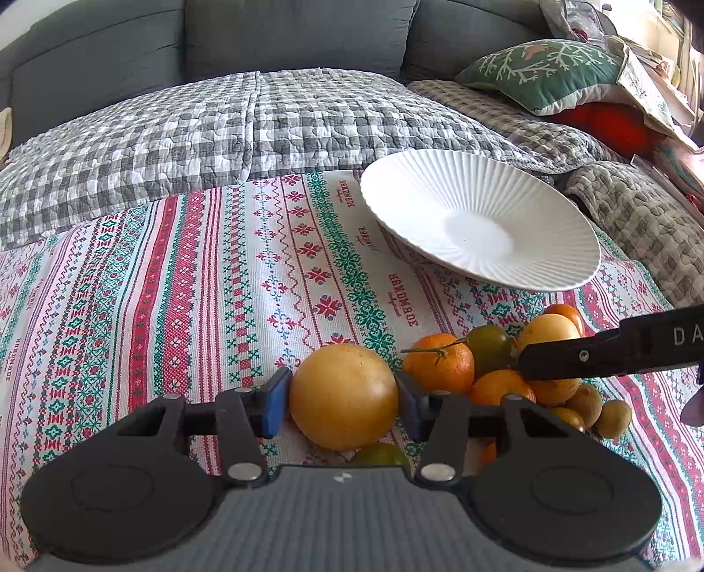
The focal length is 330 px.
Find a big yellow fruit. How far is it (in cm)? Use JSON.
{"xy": [343, 396], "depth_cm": 12.6}
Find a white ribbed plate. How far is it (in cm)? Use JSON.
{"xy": [478, 215], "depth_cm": 28.8}
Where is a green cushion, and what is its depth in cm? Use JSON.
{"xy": [548, 76], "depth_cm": 37.3}
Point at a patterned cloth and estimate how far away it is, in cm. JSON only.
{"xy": [192, 295], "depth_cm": 20.9}
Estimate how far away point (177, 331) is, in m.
0.185
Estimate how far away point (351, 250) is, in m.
0.243
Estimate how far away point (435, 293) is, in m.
0.216
